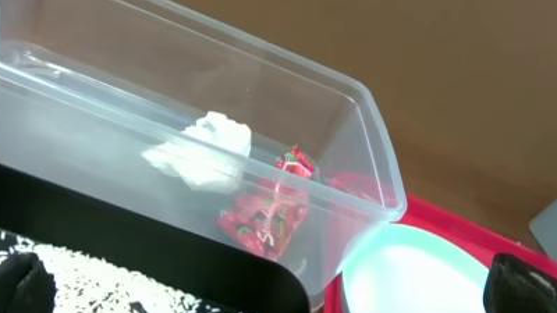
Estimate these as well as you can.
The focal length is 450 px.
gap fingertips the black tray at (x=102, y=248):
0.208m.
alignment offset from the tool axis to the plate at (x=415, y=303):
Right 0.115m; down 0.217m.
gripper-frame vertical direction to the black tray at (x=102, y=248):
Down.
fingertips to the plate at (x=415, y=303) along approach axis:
0.183m.
